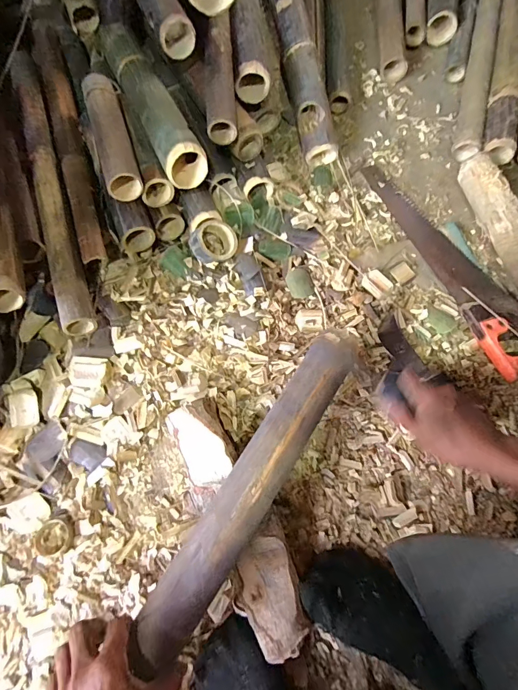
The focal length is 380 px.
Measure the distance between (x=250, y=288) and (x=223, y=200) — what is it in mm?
183

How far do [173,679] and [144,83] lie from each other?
81.6 cm

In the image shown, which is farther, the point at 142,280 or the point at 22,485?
the point at 142,280

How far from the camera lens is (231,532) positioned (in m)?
0.45

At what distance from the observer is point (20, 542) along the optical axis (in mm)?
531

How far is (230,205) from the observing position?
71.1 cm

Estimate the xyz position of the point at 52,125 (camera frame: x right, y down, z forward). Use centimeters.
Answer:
(-37.2, -39.6, 69.0)

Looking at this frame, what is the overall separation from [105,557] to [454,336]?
24.91 inches

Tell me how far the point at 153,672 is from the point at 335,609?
21.7 centimetres

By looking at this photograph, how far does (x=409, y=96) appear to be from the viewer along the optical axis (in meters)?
0.86

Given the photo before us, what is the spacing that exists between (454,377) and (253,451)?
1.205ft

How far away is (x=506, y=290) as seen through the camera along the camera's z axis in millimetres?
693

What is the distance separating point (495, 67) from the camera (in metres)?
0.80

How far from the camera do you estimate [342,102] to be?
0.84 m

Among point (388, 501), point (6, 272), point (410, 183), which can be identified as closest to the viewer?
point (6, 272)

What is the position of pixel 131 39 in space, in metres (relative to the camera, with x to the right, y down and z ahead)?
(-0.233, -0.558, 0.699)

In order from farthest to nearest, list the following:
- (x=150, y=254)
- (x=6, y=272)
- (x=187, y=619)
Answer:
(x=150, y=254), (x=6, y=272), (x=187, y=619)

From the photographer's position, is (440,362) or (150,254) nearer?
(440,362)

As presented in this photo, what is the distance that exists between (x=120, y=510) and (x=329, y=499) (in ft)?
0.99

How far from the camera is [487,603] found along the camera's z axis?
298 millimetres

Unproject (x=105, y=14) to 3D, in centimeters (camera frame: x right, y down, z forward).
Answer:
(-28.3, -61.0, 70.7)

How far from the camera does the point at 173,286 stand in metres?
0.68

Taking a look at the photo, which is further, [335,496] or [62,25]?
[62,25]
